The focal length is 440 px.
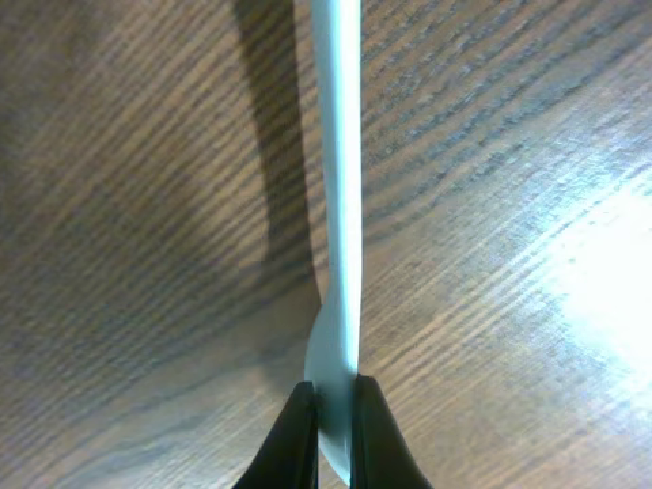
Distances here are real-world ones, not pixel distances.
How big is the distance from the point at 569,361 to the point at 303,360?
2.84 inches

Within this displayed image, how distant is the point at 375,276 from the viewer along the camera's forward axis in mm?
114

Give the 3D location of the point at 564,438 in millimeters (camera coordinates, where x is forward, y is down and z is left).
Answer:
(125, 55, -68)

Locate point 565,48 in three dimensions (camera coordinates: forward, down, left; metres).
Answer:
(0.099, -0.044, -0.054)

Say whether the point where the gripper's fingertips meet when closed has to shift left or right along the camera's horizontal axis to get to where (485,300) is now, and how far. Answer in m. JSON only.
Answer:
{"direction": "right", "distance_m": 0.043}

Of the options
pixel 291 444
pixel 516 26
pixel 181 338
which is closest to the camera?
pixel 291 444

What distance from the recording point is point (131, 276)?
4.55 inches

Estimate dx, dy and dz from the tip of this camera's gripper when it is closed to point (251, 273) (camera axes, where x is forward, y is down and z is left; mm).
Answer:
(20, -27, 18)

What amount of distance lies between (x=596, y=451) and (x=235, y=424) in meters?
0.104

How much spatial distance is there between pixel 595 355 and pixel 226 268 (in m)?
0.101

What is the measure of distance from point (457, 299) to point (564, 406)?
45 millimetres

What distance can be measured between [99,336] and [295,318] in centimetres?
5.4

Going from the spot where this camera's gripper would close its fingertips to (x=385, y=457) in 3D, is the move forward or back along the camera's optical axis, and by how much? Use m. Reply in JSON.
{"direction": "back", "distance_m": 0.032}

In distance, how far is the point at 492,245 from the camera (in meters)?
0.111

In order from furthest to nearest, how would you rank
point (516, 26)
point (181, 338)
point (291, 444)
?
point (181, 338)
point (516, 26)
point (291, 444)

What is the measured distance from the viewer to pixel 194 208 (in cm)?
11.0

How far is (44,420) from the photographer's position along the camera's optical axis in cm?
12.8

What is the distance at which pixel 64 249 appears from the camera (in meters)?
0.114

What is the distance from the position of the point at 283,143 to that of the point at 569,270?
0.079 metres

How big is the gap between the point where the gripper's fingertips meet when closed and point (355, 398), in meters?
0.013

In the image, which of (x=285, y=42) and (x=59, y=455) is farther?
(x=59, y=455)

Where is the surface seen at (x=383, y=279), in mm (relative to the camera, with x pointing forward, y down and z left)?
(114, 9, -15)

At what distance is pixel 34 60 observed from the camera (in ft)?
0.336

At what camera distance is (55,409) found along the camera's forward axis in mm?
127

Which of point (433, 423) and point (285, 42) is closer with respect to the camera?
point (285, 42)

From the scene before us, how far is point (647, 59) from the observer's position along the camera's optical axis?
3.91 inches

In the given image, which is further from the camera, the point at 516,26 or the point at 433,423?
the point at 433,423
